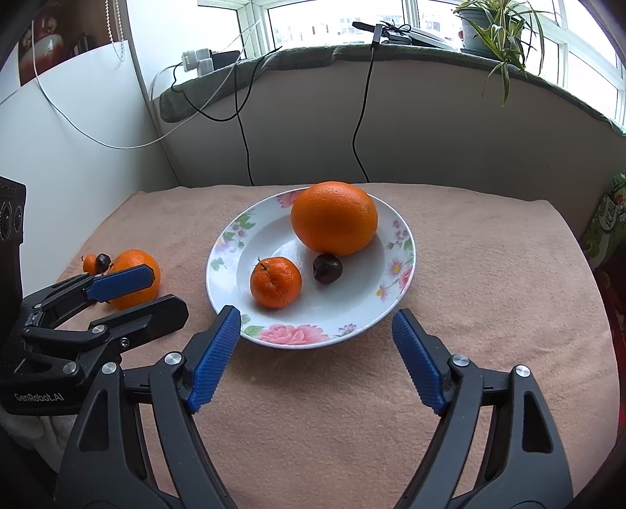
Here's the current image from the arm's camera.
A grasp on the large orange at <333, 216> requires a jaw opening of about three inches.
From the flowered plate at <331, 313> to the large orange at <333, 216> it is three inches.
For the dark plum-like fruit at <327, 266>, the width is one inch.
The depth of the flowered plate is seven inches.
